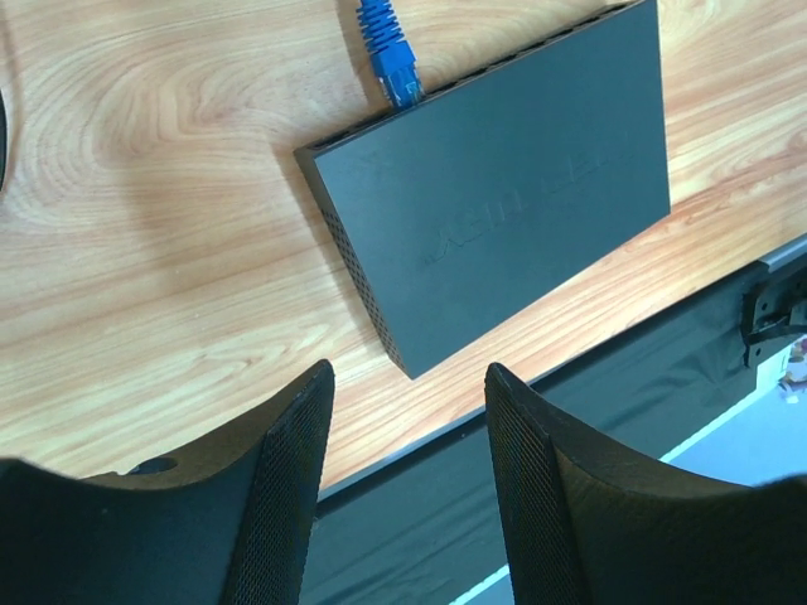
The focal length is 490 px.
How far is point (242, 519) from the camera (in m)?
0.070
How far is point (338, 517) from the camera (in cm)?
24.5
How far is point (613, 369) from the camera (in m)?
0.307
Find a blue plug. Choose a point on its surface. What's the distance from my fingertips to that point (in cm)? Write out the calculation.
Where the fingertips would meet: at (408, 374), depth ≈ 14.9 cm
Blue plug: at (391, 51), depth ≈ 16.5 cm
Ahead = object depth − fingertip depth = 16.5 − 14.9 = 1.6 cm
Right of the fingertips ≈ -0.6 cm
Down from the fingertips ≈ -10.7 cm
Total distance = √(ahead² + right² + down²) = √(1.6² + (-0.6)² + (-10.7)²) = 10.8 cm
